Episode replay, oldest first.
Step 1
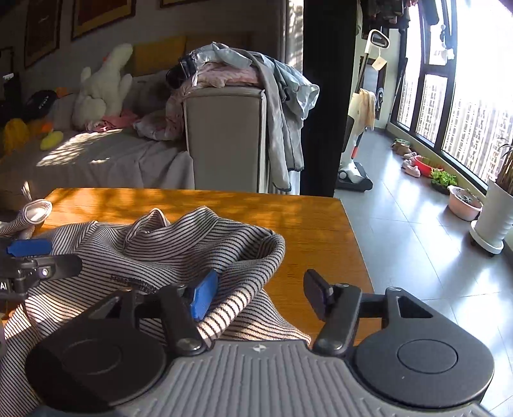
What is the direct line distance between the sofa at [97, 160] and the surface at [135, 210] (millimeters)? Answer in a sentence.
I get 657 millimetres.

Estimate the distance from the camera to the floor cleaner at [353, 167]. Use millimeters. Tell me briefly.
Depth: 1575 millimetres.

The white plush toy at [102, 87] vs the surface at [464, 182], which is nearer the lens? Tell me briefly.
Going with the white plush toy at [102, 87].

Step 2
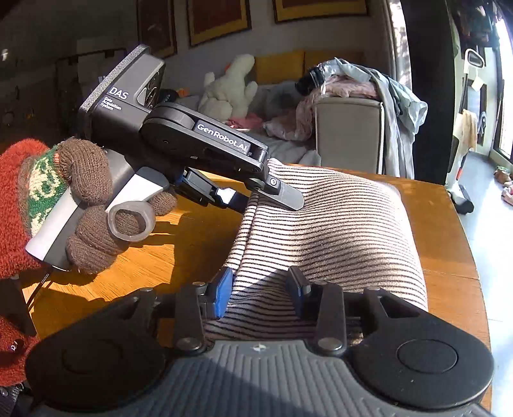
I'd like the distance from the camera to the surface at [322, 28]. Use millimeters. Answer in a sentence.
It's 1200 millimetres away.

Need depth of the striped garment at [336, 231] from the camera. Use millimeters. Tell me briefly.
Roughly 162 millimetres.

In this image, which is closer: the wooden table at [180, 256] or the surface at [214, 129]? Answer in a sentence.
It's the surface at [214, 129].

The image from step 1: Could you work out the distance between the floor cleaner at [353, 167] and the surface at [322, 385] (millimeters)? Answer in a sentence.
That's roughly 1711 millimetres.

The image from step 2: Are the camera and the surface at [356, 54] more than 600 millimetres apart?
yep

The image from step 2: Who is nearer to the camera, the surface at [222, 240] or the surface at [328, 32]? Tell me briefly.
Going with the surface at [222, 240].

